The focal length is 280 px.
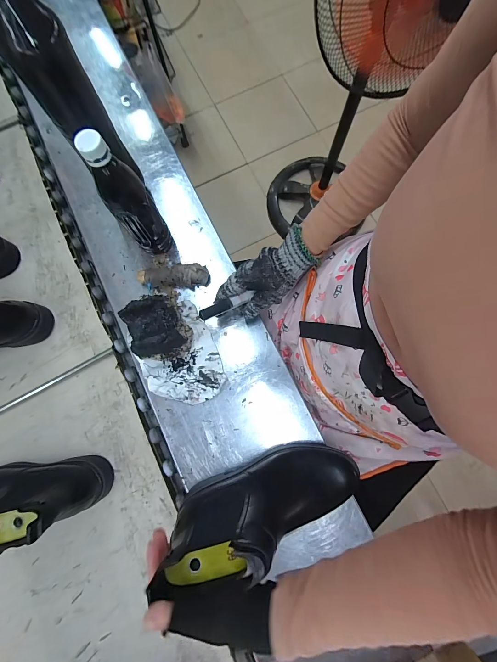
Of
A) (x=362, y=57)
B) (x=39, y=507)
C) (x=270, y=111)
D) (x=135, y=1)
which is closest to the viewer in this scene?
(x=39, y=507)

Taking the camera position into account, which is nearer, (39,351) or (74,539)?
(74,539)

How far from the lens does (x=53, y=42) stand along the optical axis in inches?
11.74

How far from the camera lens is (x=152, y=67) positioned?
3.265 ft

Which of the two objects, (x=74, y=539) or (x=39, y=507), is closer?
(x=39, y=507)

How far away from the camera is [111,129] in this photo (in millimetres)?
417

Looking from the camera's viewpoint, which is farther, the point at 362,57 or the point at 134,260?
the point at 362,57

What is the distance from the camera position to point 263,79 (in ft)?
4.704

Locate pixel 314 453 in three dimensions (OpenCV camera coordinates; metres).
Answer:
(0.098, 0.182, 0.409)

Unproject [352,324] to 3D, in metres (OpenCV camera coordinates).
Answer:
(0.119, -0.008, 0.315)

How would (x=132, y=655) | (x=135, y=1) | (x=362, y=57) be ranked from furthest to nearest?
(x=135, y=1)
(x=362, y=57)
(x=132, y=655)

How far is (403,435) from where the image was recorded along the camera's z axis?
33.8 centimetres

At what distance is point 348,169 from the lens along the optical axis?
337 millimetres

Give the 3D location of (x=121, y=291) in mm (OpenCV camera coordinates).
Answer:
(-229, -70, 495)

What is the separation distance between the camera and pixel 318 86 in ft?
4.911

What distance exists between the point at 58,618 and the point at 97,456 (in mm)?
237

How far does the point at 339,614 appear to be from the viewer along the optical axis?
0.837 feet

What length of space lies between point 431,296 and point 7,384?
0.656 metres

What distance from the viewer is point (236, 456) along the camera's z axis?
17.33 inches

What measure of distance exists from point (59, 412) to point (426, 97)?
660mm

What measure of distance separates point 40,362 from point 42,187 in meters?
0.362

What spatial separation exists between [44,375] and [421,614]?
0.610m

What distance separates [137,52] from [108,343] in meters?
1.250
